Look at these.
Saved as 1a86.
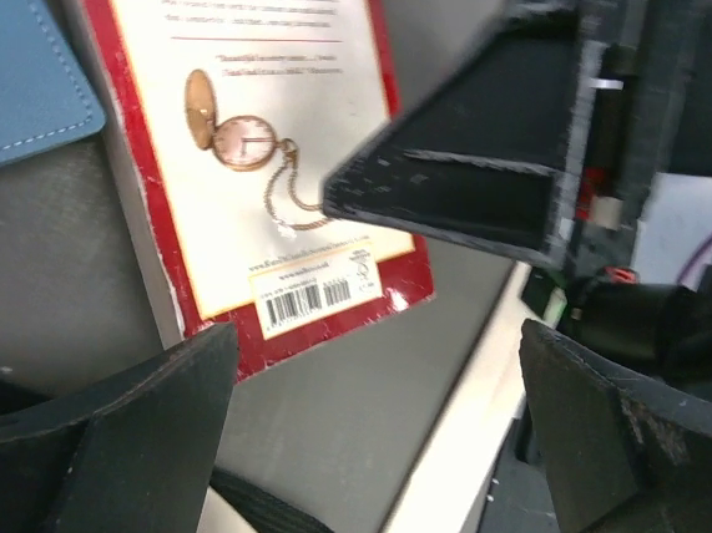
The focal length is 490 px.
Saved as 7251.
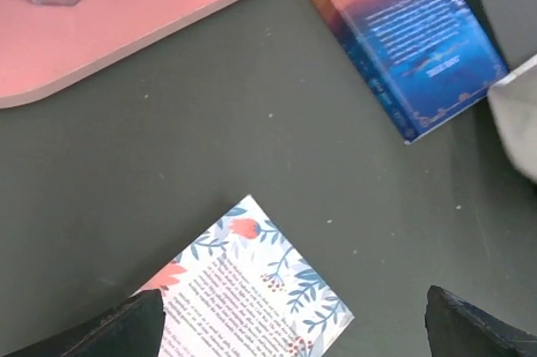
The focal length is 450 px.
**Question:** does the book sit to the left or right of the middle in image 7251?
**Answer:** right

